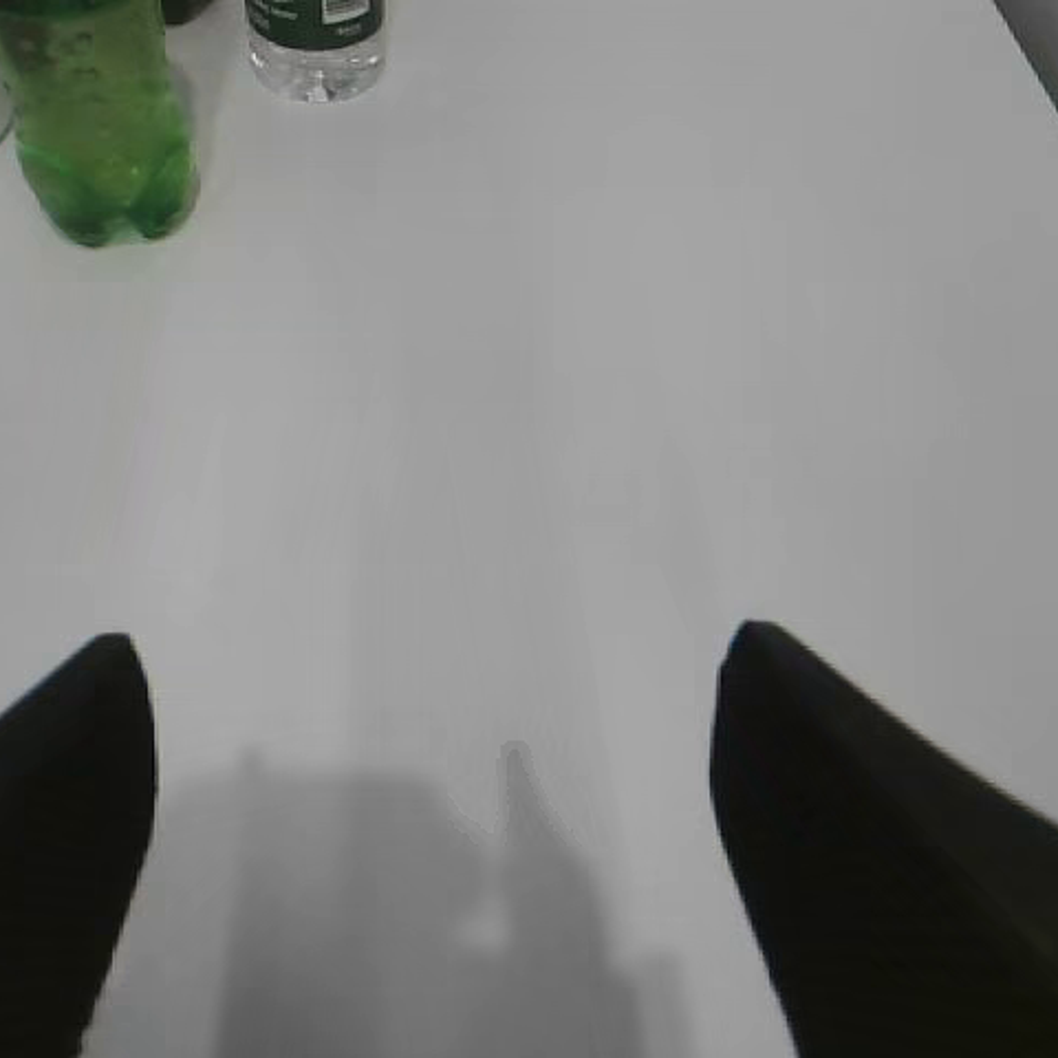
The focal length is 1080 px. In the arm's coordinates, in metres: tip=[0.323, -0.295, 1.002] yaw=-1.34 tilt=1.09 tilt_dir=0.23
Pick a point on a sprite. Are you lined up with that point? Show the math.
Sprite: at (91, 124)
Going straight down, the gripper lands at: (429, 1037)
Gap right in the image ≈ -0.106 m
Gap up in the image ≈ 0.255 m
Image right, in the arm's axes = (cos(yaw), sin(yaw)) = (cos(-1.34), sin(-1.34)) = (0.229, -0.973)
Image up, in the arm's axes = (-sin(yaw), cos(yaw)) = (0.973, 0.229)
Move = gap right × image right + gap up × image up = -0.106 × (0.229, -0.973) + 0.255 × (0.973, 0.229) = (0.224, 0.162) m
Goal = tip + move = (0.323, -0.295) + (0.224, 0.162) = (0.547, -0.133) m
Distance to move = √(0.224² + 0.162²) = 0.276 m
Lined up (within 0.02 m)? 0.276 ≥ 0.02, so no
